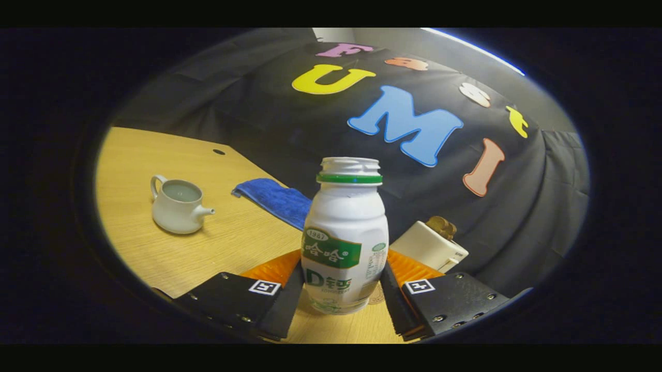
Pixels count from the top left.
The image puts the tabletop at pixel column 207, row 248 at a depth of 0.150 metres.
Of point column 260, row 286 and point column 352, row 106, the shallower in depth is point column 260, row 286.
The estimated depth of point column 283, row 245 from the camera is 0.275 metres.
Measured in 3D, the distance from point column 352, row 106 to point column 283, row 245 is 0.543 metres.
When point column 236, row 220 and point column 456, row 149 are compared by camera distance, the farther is point column 456, row 149.
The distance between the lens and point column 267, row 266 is 0.102 metres.
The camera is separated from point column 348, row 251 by 0.086 metres.
